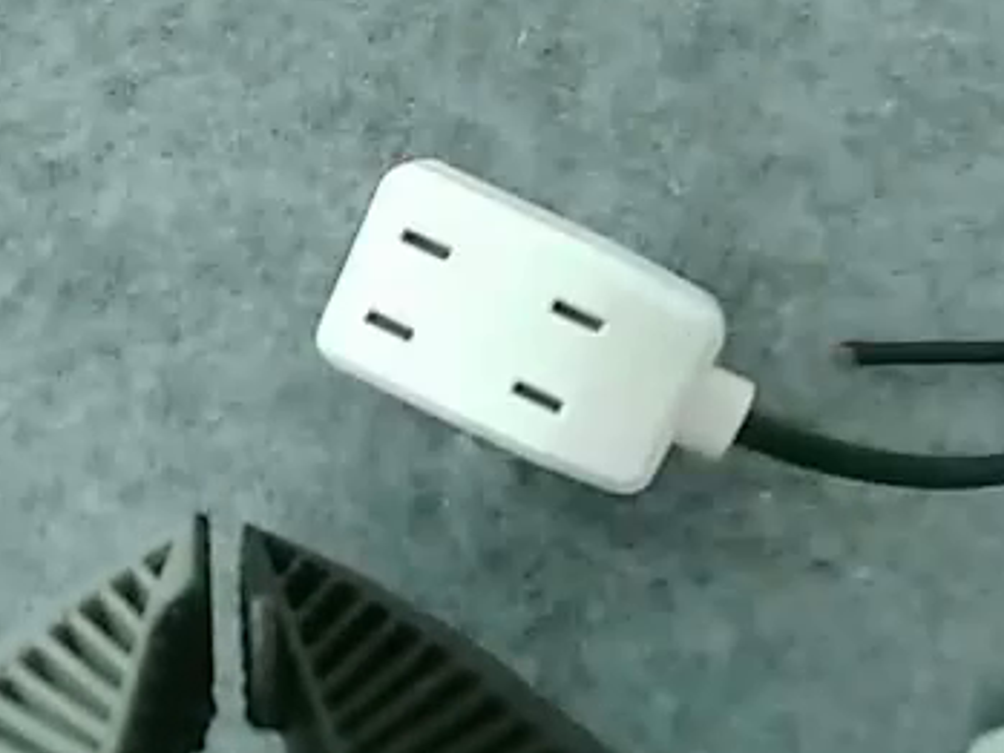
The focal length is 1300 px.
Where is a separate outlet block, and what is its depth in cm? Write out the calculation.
Position in the image: (487, 308)
Edges: (352, 249), (738, 429)
Size in pixels = sqrt((738 - 352)^2 + (429 - 249)^2) = 426 px
Real size: about 5.6 cm
Depth = focal length * real size / size in pixels = 1300 * 5.6 / 426 = 17.1 cm
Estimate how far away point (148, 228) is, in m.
0.201
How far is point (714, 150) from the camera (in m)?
0.210
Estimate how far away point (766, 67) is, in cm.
21.8
